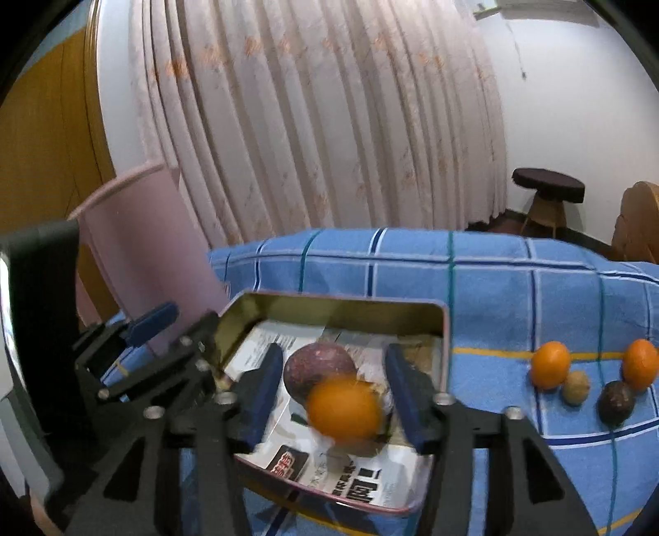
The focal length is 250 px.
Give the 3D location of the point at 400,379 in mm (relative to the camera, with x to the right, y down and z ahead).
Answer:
(26, 37, 90)

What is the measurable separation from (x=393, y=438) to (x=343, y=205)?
3.497 ft

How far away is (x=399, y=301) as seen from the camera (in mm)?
192

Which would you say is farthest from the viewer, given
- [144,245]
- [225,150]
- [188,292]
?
[225,150]

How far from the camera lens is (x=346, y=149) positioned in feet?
3.177

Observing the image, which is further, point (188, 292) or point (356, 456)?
point (188, 292)

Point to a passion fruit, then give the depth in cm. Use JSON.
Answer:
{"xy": [319, 365], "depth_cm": 15.3}

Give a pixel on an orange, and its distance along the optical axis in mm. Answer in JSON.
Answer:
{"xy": [345, 408], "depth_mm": 116}

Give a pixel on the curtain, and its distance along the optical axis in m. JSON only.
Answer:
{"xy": [321, 124], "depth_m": 0.911}

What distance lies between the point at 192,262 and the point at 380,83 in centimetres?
114.4

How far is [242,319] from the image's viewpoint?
10.11 inches

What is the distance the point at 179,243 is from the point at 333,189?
3.017 ft

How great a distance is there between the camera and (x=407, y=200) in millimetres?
1179

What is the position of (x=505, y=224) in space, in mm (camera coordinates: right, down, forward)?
(1480, -505, 1758)

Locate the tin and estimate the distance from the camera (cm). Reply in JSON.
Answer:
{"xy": [445, 330], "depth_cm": 15.6}

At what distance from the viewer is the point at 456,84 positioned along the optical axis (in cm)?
116.0

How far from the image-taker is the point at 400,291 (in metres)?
0.227

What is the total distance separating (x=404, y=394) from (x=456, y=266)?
0.533ft

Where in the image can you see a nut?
(577, 388)

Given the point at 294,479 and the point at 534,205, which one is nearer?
the point at 294,479

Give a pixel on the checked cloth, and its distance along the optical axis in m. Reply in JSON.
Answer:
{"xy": [515, 289], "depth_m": 0.176}

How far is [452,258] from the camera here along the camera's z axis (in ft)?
0.698

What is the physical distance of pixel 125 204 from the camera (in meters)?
0.176
